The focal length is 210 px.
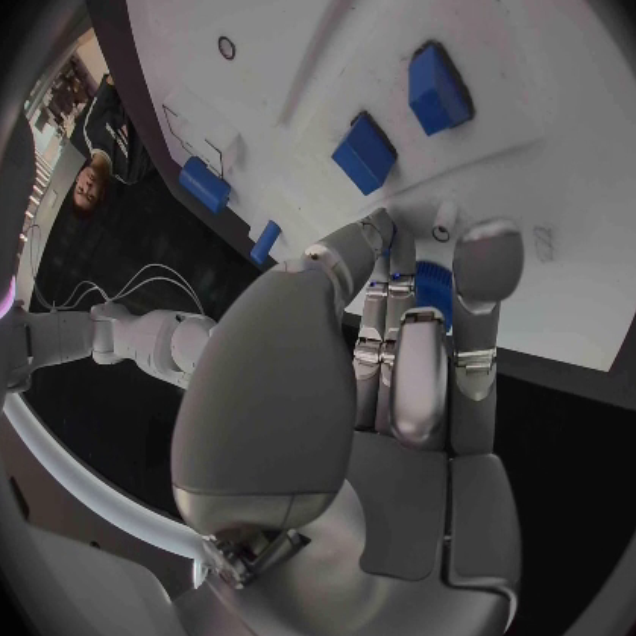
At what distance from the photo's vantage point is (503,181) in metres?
0.054

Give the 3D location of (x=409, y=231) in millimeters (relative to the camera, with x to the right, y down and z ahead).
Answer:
(57, -44, 118)

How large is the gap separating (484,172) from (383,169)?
4.4 cm

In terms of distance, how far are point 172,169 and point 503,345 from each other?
567mm

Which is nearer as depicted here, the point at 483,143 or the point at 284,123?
the point at 483,143

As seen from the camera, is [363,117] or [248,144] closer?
[363,117]

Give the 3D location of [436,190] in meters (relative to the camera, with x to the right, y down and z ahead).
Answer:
(0.058, -0.050, 0.082)

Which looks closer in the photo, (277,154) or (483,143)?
(483,143)

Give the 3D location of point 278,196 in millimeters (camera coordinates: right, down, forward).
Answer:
(-37, -87, 172)

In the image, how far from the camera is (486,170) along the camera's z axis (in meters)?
0.057

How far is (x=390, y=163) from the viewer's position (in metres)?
0.074

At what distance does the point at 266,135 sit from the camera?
11.9 cm

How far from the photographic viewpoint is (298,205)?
0.169 metres

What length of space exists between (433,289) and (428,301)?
11 mm

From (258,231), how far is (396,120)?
0.221 metres

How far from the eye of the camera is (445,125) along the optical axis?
0.039m

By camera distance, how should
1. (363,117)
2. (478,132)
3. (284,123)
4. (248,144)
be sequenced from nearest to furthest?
(478,132) → (363,117) → (284,123) → (248,144)

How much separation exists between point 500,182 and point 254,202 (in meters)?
0.230

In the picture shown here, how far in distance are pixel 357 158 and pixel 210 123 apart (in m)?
0.132

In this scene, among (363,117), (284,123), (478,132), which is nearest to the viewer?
(478,132)

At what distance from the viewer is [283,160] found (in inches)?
5.23

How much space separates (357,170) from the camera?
7.3 cm

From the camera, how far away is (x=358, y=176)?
7.5 centimetres
